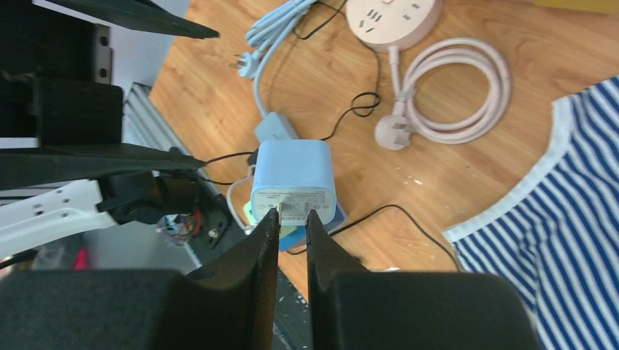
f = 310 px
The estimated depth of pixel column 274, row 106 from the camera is 45.0 centimeters.
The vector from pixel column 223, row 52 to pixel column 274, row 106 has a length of 15.3 centimeters.
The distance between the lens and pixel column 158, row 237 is 59.9 centimeters.
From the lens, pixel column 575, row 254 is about 24.7 centimeters away.
